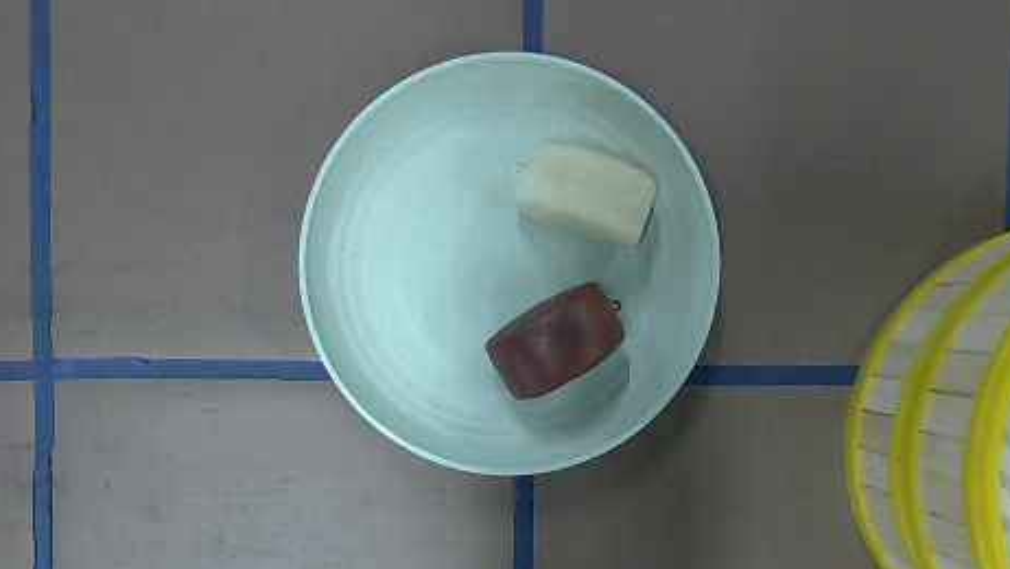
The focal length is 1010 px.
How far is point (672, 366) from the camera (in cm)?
48.6
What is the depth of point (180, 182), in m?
0.50
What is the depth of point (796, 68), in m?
0.50
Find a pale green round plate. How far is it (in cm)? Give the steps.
Position in the image: (418, 252)
Edges: (509, 53), (509, 473)
Size in pixels = 473 − 53 = 420 px
True size ≈ 19.8 cm
Distance from the camera = focal length × true size / size in pixels = 1010 × 19.8 / 420 = 47.6 cm
